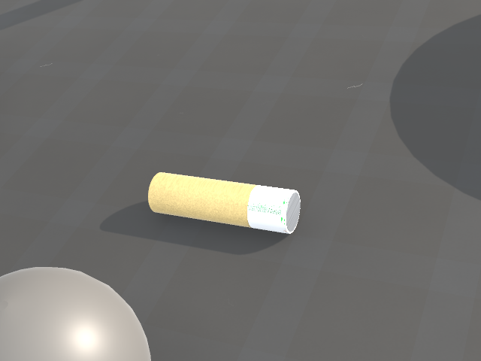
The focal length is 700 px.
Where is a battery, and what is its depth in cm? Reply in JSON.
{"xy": [225, 201], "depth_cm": 29.3}
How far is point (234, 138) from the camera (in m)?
0.353
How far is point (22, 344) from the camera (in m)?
0.189
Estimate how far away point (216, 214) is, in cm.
29.6
